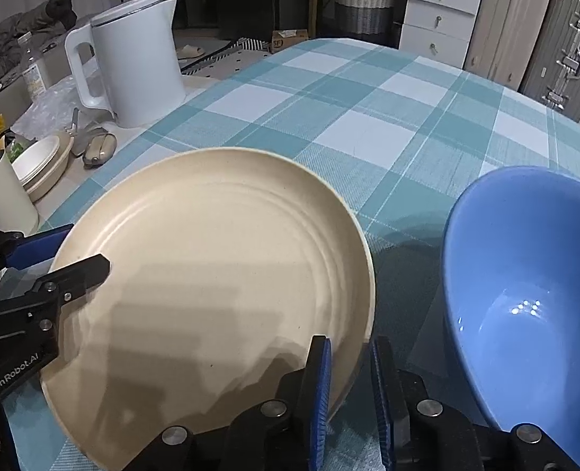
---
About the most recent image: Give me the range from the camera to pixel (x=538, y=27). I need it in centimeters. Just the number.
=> 99.9
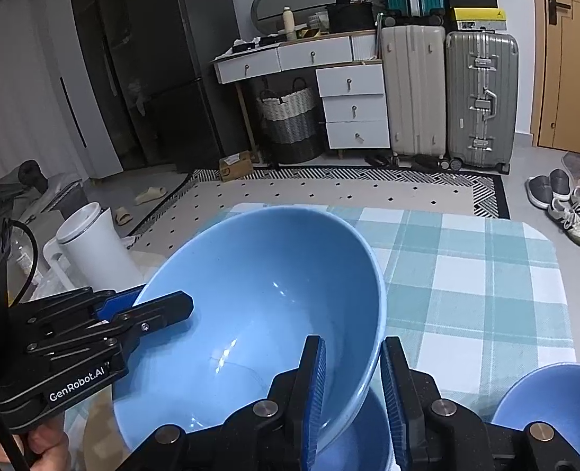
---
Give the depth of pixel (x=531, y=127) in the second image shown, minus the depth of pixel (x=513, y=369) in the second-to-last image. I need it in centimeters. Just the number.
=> 174.1
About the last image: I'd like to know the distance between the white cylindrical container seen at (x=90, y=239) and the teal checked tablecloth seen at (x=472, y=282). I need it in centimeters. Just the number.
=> 80.3
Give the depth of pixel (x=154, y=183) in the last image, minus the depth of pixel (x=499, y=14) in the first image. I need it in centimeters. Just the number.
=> 152.8
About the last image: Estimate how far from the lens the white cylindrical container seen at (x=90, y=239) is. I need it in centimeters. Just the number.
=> 67.3
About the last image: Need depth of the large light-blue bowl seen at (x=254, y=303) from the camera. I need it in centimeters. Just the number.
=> 21.1
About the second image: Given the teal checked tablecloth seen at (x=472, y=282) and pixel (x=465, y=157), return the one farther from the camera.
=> pixel (x=465, y=157)
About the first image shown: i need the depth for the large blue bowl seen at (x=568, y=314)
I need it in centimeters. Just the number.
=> 15.8
